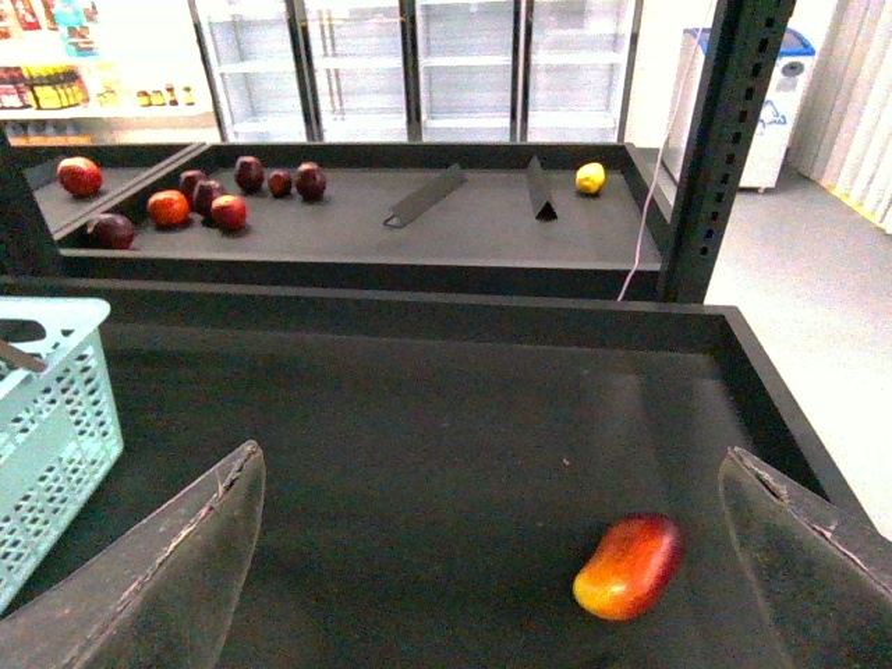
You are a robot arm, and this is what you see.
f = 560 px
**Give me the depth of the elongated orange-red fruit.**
46 centimeters

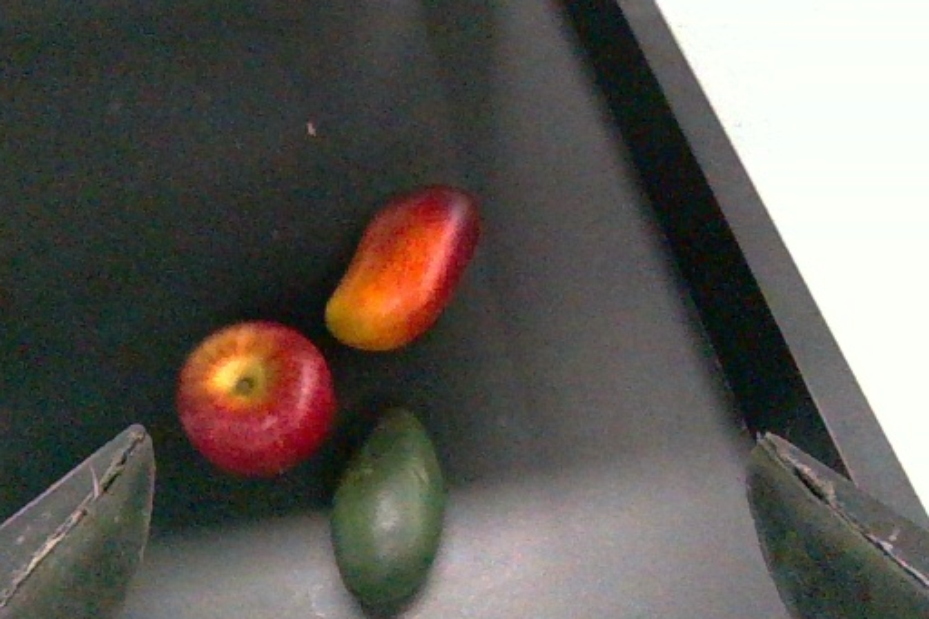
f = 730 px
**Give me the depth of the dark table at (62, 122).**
54 centimeters

